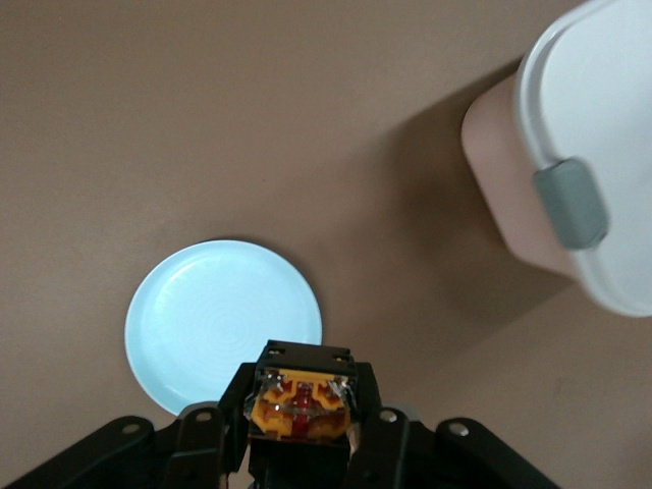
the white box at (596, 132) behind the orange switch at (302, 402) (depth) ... 15.1cm
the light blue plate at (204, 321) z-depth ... 38.6cm
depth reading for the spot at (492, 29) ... 41.3cm
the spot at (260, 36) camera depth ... 37.5cm
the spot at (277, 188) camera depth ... 39.3cm
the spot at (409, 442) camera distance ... 10.9cm
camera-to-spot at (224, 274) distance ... 38.5cm
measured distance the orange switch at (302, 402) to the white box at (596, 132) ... 28.1cm
